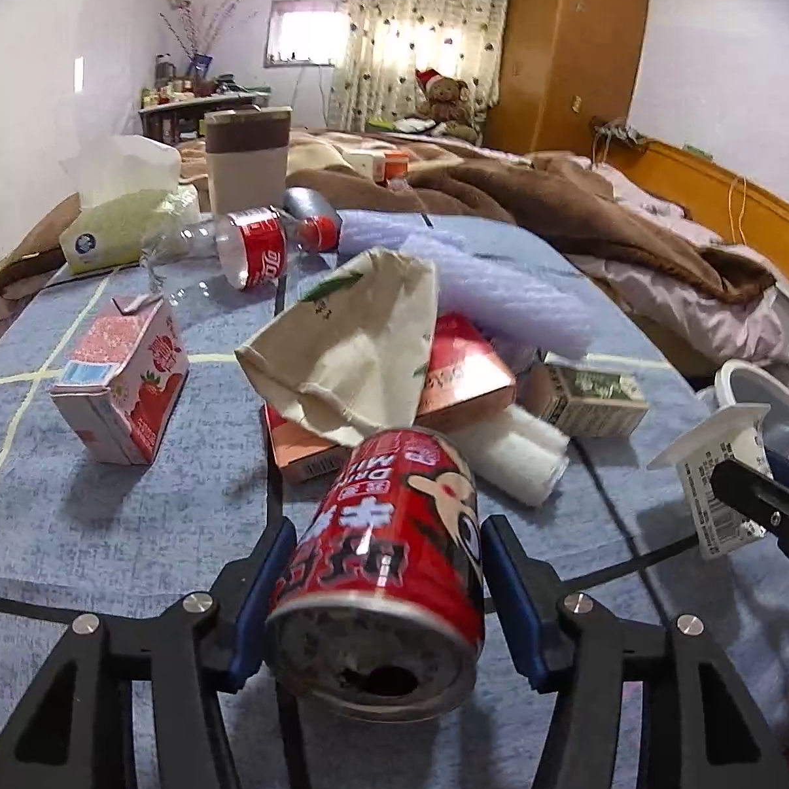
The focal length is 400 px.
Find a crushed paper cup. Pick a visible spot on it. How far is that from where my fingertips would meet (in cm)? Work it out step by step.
Where the fingertips would meet: pixel (385, 526), depth ~ 13.1 cm
Crushed paper cup: pixel (353, 349), depth ~ 16.8 cm
Ahead = object depth - fingertip depth = 16.8 - 13.1 = 3.7 cm
Right of the fingertips ~ -1.4 cm
Down from the fingertips ~ -6.5 cm
Total distance = sqrt(ahead**2 + right**2 + down**2) = sqrt(3.7**2 + (-1.4)**2 + (-6.5)**2) = 7.6 cm
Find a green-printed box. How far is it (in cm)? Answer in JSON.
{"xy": [595, 395], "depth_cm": 19.5}
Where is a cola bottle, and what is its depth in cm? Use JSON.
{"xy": [262, 251], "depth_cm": 25.5}
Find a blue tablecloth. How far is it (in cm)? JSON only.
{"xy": [65, 559], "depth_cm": 12.2}
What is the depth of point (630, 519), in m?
0.175
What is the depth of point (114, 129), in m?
1.263
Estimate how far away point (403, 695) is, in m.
0.079
